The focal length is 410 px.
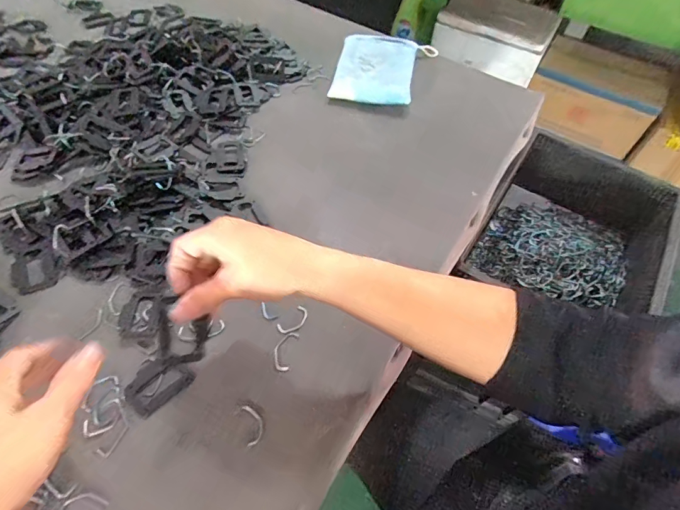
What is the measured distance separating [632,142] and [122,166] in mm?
1817

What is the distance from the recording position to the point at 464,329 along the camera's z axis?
0.985ft

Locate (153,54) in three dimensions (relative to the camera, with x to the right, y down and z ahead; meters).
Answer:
(-0.275, -0.295, 0.607)

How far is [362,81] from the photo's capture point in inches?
23.76

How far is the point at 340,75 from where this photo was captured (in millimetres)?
617

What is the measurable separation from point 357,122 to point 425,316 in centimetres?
39.6

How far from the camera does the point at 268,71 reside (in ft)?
2.044

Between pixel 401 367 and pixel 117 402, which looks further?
pixel 401 367

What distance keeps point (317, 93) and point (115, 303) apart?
40.7 cm

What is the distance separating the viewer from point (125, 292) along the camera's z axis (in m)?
0.412

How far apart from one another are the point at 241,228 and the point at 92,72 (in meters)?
0.484

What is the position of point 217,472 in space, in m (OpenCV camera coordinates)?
(-0.098, 0.173, 0.327)

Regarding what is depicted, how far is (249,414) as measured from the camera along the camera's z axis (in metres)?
0.353

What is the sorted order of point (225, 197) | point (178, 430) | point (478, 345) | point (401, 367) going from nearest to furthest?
point (478, 345) < point (178, 430) < point (401, 367) < point (225, 197)

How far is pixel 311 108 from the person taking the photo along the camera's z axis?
60.6 cm

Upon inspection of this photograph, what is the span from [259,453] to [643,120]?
1802 millimetres

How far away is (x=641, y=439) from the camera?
236 mm

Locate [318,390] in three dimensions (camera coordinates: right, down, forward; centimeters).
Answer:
(-1.9, 12.2, 37.0)

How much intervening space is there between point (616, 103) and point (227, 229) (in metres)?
1.687

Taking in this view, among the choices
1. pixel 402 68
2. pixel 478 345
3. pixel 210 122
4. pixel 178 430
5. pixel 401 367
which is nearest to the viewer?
pixel 478 345

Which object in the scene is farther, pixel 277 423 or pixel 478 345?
pixel 277 423

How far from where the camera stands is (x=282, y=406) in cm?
35.9
